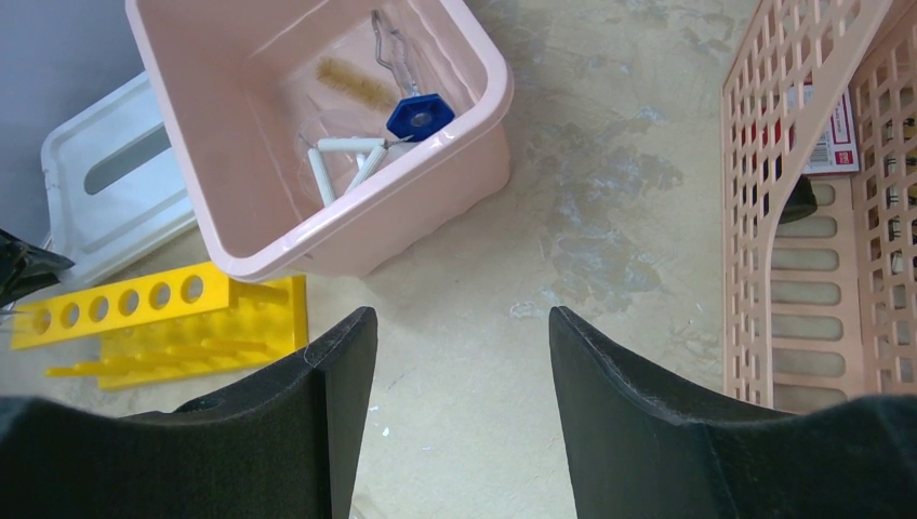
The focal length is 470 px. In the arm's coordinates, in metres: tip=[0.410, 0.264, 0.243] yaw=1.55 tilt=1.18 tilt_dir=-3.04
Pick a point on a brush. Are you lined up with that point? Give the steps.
Brush: at (339, 75)
Where the gripper would land if it went straight down: (548, 363)
Offset right in the image ≈ -0.196 m
Offset up in the image ≈ 0.288 m
Image right, in the arm's axes = (cos(yaw), sin(yaw)) = (cos(1.55), sin(1.55)) = (0.021, 1.000)
Image up, in the arm's axes = (-sin(yaw), cos(yaw)) = (-1.000, 0.021)
Move = offset right * image right + offset up * image up = -0.196 * (0.021, 1.000) + 0.288 * (-1.000, 0.021) = (-0.292, -0.190) m
Goal = tip + move = (0.410, 0.264) + (-0.292, -0.190) = (0.118, 0.074) m
Length of the move = sqrt((-0.292)^2 + (-0.190)^2) = 0.348 m
Lined up (within 0.02 m)? 0.348 >= 0.02, so no
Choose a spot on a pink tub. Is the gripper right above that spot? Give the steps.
Pink tub: at (230, 51)
Where the gripper would land if it went straight down: (548, 363)
Offset right in the image ≈ -0.275 m
Offset up in the image ≈ 0.287 m
Image right, in the arm's axes = (cos(yaw), sin(yaw)) = (cos(1.55), sin(1.55)) = (0.021, 1.000)
Image up, in the arm's axes = (-sin(yaw), cos(yaw)) = (-1.000, 0.021)
Move = offset right * image right + offset up * image up = -0.275 * (0.021, 1.000) + 0.287 * (-1.000, 0.021) = (-0.293, -0.269) m
Goal = tip + move = (0.410, 0.264) + (-0.293, -0.269) = (0.117, -0.005) m
Length of the move = sqrt((-0.293)^2 + (-0.269)^2) = 0.398 m
Lined up (within 0.02 m)? 0.398 >= 0.02, so no
